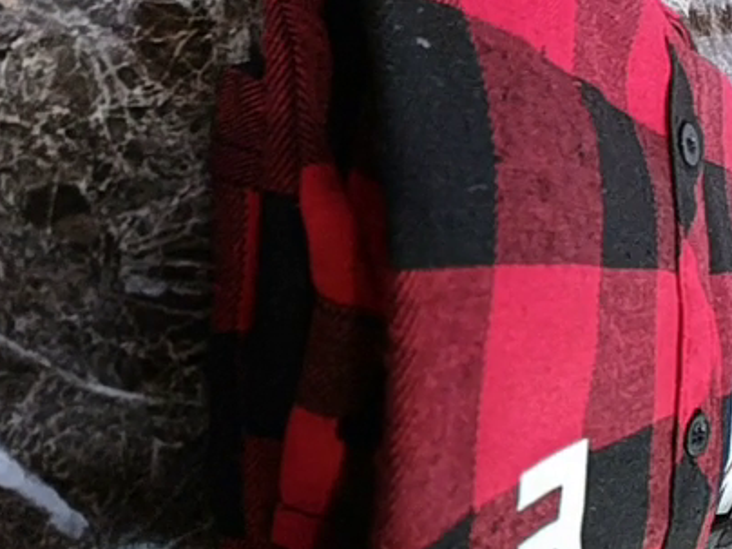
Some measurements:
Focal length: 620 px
How much further from the camera does the point at [631, 356] appear to be than the point at [102, 276]?
A. 21 mm
B. 41 mm
C. 11 mm
Answer: B
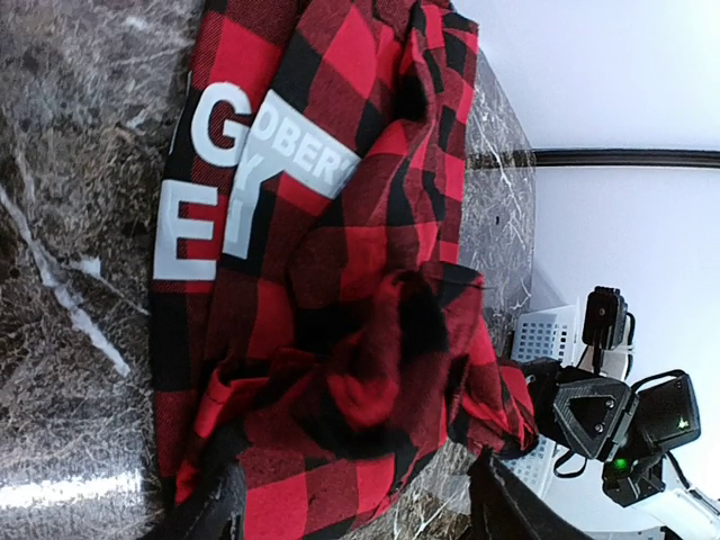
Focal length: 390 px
How much further from the camera does the point at [594, 506] appear to be than the point at [91, 312]?
A. 1900 mm
B. 963 mm
C. 248 mm
D. 488 mm
Answer: D
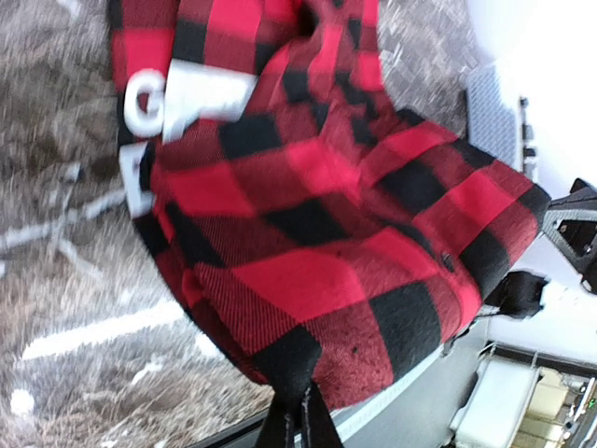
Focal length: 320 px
How much further from the camera does the point at [476, 67] appear to be than the point at [369, 118]?
A. 109 mm
B. 273 mm
C. 172 mm
D. 68 mm
Answer: B
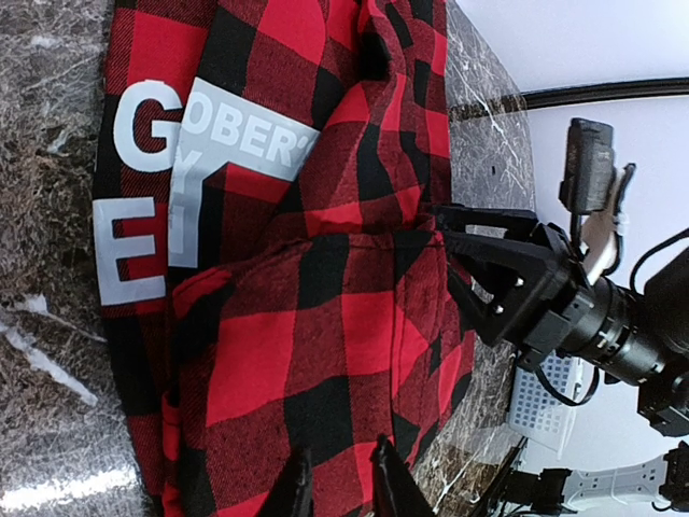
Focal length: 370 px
How much further from the camera does the point at [551, 144] appear to be than the point at [362, 22]?
A. 501 mm
B. 261 mm
Answer: A
